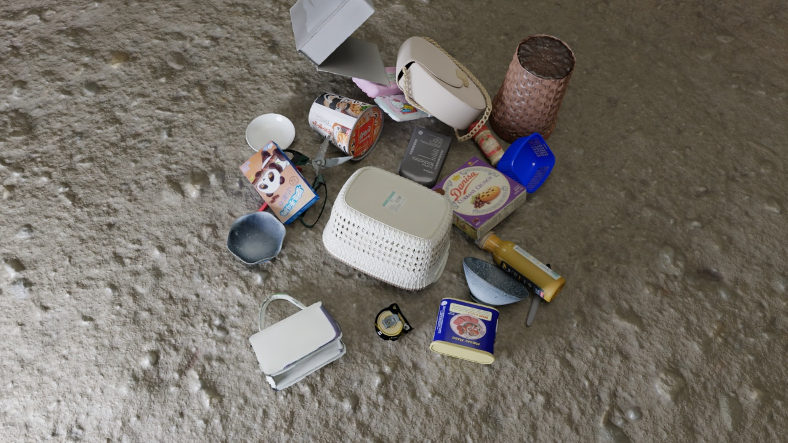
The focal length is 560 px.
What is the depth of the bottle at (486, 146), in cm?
123.1
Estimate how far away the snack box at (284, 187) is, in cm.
113.0
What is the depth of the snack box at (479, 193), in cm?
114.7
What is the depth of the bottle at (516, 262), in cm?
109.3
